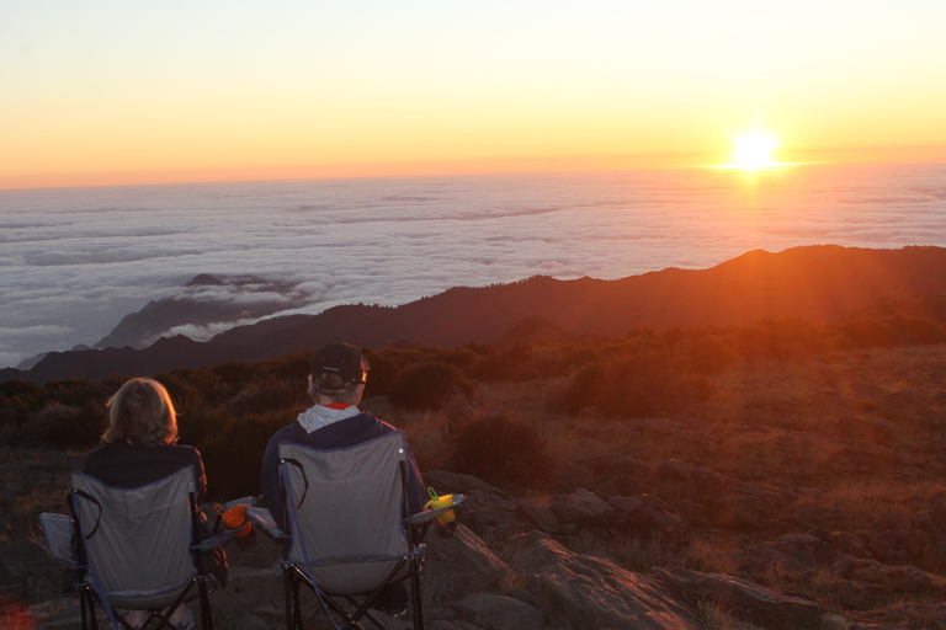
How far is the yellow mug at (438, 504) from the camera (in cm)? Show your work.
Endpoints: (434, 488), (439, 525)
True span ≈ 14.0 cm
Span in the image = √((439 - 434)² + (525 - 488)²) = 37 px
Focal length ≈ 700 px
Distance = focal length · true span / span in the image = 700 · 14.0 / 37 = 264.9 cm
